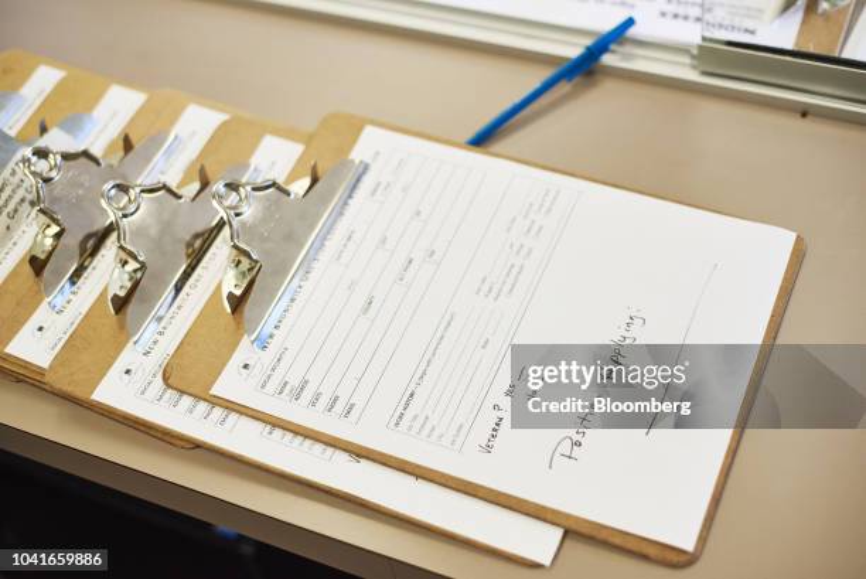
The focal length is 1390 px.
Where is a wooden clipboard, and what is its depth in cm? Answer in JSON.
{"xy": [225, 340], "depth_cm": 81.0}
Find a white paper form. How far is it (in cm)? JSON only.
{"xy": [497, 292], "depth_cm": 80.1}
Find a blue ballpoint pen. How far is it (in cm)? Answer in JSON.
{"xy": [555, 79], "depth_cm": 88.6}
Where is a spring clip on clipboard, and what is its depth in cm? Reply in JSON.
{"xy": [269, 242], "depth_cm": 83.5}
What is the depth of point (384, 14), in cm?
94.2
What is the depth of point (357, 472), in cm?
76.1
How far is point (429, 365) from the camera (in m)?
0.784
